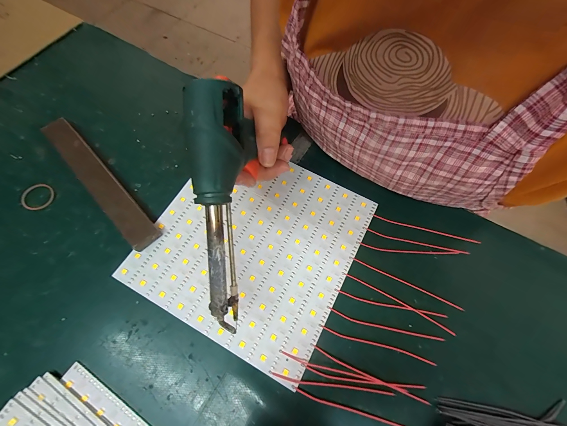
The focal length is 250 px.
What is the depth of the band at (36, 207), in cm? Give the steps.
Endpoints: (20, 197), (55, 197)
Actual size ≈ 4.0 cm
Size in the image = 55 - 20 = 35 px
Distance = focal length · actual size / size in the image = 250 · 4.0 / 35 = 28.6 cm
